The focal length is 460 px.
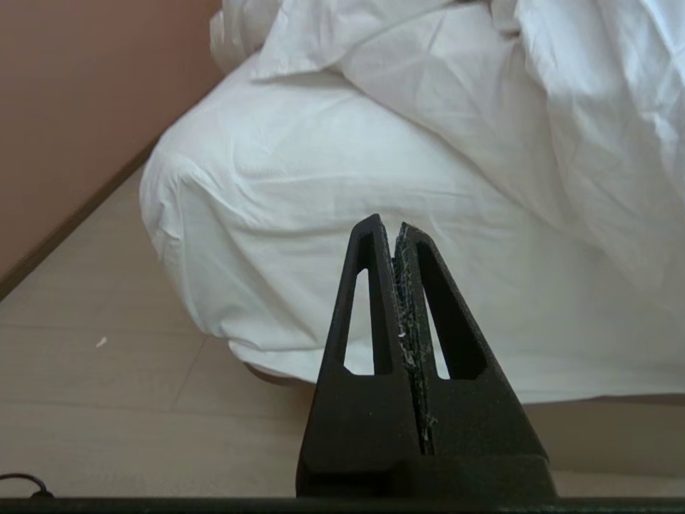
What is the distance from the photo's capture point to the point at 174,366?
3.131 feet

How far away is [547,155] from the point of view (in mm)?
378

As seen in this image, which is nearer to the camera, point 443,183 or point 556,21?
point 556,21

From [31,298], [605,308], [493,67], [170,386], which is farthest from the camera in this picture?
[31,298]

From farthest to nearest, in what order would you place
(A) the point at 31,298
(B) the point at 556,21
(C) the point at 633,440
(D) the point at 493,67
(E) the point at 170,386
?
(A) the point at 31,298
(E) the point at 170,386
(C) the point at 633,440
(D) the point at 493,67
(B) the point at 556,21

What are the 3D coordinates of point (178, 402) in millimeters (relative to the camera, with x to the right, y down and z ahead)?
(-310, 275, 882)

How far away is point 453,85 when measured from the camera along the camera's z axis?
1.363 ft

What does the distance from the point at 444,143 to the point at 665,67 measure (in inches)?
8.27

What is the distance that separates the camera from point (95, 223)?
1.403 metres

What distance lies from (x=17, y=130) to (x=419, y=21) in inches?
45.87

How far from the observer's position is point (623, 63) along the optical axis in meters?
0.260

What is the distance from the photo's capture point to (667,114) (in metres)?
0.250

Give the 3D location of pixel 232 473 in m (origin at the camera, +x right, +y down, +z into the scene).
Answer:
(-0.181, 0.357, 0.763)

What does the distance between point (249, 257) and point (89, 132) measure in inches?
49.25

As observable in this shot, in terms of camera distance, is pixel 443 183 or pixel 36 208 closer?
pixel 443 183

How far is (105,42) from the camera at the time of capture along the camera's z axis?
1.515 m

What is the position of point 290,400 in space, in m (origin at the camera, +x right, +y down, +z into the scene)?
(-0.098, 0.270, 0.869)

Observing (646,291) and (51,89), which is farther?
(51,89)

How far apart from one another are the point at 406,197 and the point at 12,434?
861mm

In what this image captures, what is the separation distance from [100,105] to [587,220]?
157.4 cm

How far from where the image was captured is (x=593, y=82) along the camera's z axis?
27.4 centimetres

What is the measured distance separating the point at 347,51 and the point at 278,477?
643 millimetres

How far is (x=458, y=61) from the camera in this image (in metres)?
0.414
